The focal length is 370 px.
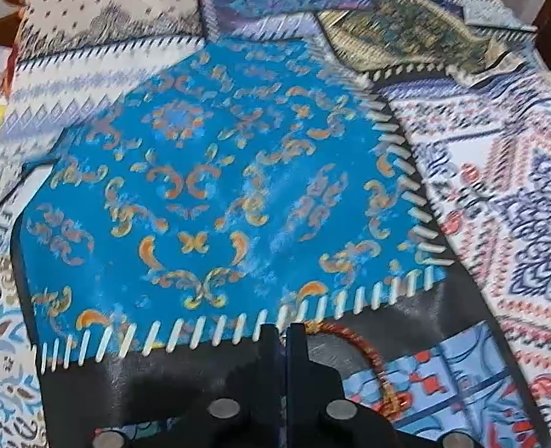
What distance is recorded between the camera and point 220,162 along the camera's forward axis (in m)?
0.198

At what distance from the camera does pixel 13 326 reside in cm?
14.1

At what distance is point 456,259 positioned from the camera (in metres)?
0.187

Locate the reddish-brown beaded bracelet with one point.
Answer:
[348, 337]

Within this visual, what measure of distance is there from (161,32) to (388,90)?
0.847 feet

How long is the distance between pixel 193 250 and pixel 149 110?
0.095m

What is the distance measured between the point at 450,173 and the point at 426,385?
0.131 m

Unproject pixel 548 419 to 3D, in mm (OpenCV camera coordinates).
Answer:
(122, 86, 116)

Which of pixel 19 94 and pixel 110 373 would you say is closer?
pixel 110 373

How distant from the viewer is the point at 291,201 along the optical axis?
0.193 m

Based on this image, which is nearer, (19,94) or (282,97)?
(282,97)

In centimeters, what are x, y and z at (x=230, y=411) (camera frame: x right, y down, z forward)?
(-1.0, 4.1, 7.5)

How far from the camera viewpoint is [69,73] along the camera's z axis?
1.087ft

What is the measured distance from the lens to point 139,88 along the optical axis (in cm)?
21.8

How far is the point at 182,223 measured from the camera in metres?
0.176

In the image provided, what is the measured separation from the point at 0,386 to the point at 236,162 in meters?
0.173

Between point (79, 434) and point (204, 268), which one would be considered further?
point (204, 268)

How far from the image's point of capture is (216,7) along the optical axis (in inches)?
15.81
